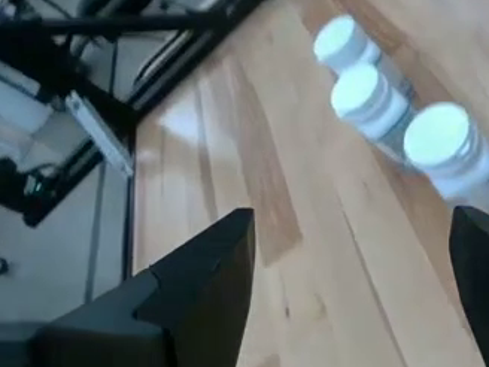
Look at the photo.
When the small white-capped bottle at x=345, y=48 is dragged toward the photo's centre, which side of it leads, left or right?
left
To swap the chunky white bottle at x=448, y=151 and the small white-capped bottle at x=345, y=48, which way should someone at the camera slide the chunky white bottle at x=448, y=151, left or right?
left
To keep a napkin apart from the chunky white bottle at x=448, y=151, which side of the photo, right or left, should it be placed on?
left
